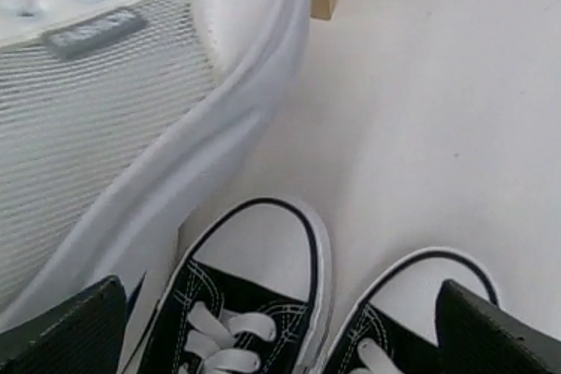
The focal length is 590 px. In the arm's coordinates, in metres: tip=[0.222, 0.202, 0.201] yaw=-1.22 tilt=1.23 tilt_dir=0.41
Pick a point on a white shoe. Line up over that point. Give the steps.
White shoe: pixel (14, 138)
Where the gripper would land: (326, 362)
Gap right in the picture: about -0.055 m
Gap up in the picture: about 0.028 m
Picture right, in the arm's axes = (cos(yaw), sin(yaw)) = (cos(-1.22), sin(-1.22)) = (0.344, -0.939)
Picture up, in the arm's axes = (-sin(yaw), cos(yaw)) = (0.939, 0.344)
Move = gap right * picture right + gap up * picture up = -0.055 * (0.344, -0.939) + 0.028 * (0.939, 0.344) = (0.007, 0.061) m
New position = tip + move = (0.222, 0.202) + (0.007, 0.061) = (0.229, 0.263) m
Distance to move = sqrt(0.007^2 + 0.061^2) = 0.061 m
Lined up before moving (within 0.02 m)? 0.061 >= 0.02, so no
